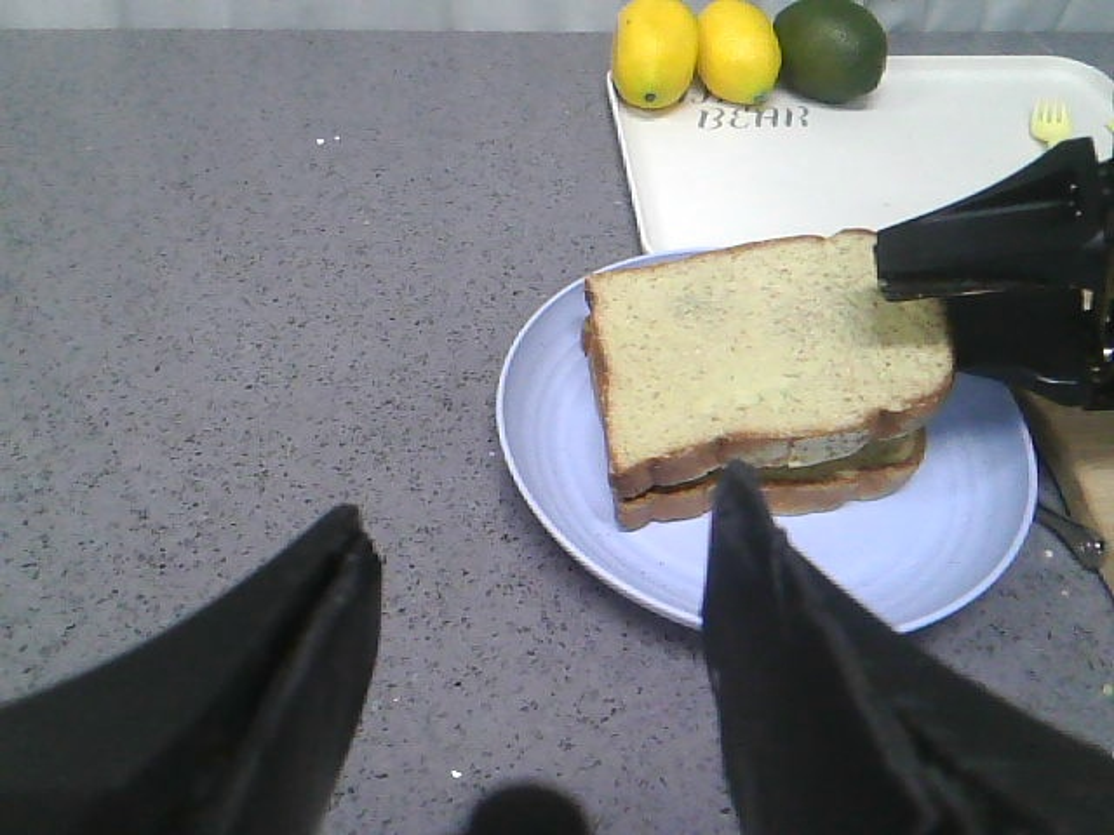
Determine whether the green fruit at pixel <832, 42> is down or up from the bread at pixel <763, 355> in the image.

up

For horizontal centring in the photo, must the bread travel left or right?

left

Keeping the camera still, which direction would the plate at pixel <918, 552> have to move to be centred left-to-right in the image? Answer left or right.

left

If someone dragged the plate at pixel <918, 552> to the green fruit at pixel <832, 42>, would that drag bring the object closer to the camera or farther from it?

farther

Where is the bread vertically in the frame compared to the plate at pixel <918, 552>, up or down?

up

